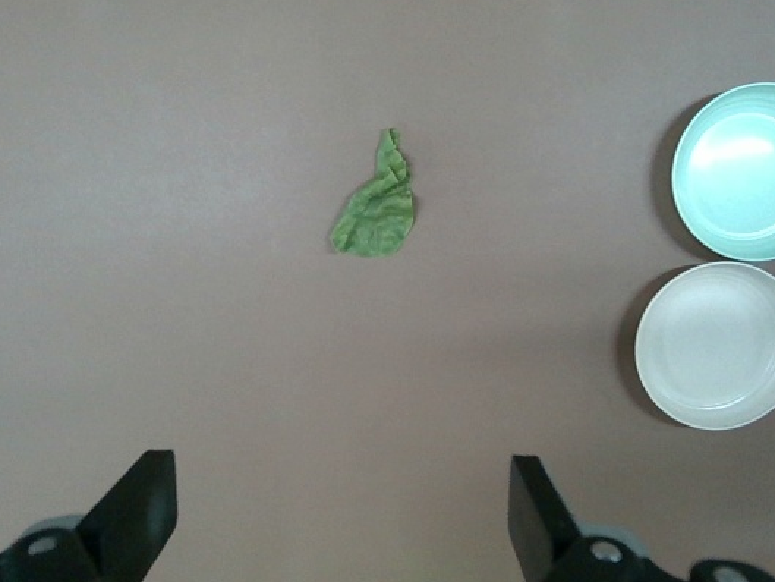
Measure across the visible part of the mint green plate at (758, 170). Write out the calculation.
Physical span ≈ 19.7 cm
Edges: (758, 84), (758, 260)
Apparent span = 260 - 84 = 176 px
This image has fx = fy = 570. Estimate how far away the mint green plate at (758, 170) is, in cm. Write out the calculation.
Distance = focal length × physical span / apparent span = 570 × 19.7 / 176 = 63.8 cm
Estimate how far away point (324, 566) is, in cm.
70.2
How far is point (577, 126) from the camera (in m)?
0.652
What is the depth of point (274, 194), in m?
0.659
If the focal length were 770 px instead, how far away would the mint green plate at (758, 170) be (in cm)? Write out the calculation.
Distance = focal length × physical span / apparent span = 770 × 19.7 / 176 = 86.2 cm
